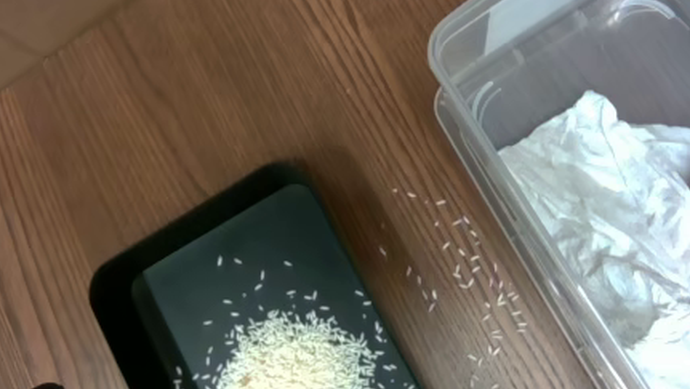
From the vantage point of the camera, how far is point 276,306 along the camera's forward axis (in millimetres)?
382

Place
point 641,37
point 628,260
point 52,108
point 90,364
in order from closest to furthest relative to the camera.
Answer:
point 628,260
point 641,37
point 90,364
point 52,108

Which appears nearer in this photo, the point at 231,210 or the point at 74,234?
the point at 231,210

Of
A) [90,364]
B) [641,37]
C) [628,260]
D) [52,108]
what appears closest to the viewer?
[628,260]

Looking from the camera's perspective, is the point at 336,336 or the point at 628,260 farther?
the point at 336,336

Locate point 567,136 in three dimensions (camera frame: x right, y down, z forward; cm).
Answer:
(14.1, -3.6, 33.9)

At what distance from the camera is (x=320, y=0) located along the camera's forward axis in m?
0.409

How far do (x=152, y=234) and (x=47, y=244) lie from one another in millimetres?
116

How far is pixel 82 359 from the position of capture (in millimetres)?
407

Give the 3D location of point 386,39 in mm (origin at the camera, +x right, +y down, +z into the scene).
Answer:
(30, -115, 396)

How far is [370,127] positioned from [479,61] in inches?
3.49

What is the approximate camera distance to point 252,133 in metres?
0.405

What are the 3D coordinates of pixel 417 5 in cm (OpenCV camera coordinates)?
(5.2, -13.8, 39.5)

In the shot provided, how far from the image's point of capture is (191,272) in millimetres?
397

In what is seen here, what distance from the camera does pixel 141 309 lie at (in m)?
0.400

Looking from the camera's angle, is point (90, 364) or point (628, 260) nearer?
point (628, 260)

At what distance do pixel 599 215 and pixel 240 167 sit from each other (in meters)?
0.250

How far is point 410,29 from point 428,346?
23.1 centimetres

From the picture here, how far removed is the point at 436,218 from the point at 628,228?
0.404 feet

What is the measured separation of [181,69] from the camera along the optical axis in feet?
1.385

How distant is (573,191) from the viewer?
310 mm

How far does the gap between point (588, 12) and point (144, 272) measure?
373 mm

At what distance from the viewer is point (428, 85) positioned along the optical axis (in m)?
0.387
